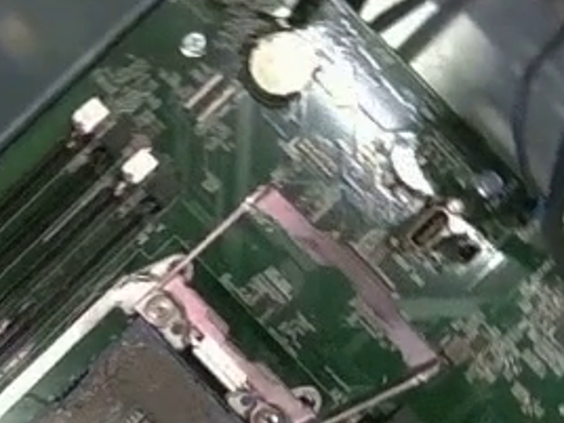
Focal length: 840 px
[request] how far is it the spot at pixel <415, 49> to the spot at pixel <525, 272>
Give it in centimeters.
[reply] 8.0cm
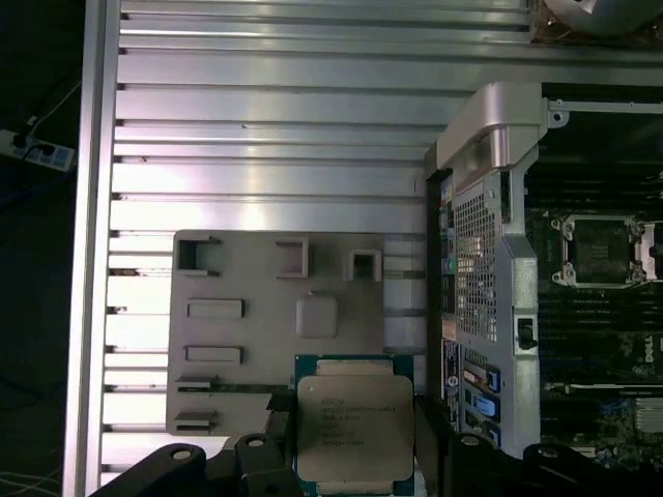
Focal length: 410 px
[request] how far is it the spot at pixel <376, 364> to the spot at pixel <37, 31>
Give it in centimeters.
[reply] 163.3cm
